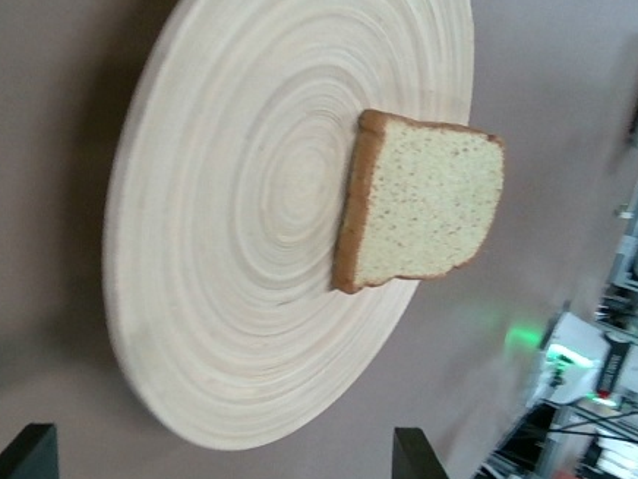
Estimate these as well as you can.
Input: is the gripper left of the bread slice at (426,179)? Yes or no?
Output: yes
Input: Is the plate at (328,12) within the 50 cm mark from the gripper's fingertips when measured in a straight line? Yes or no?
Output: yes
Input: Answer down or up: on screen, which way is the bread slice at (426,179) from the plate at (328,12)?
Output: down
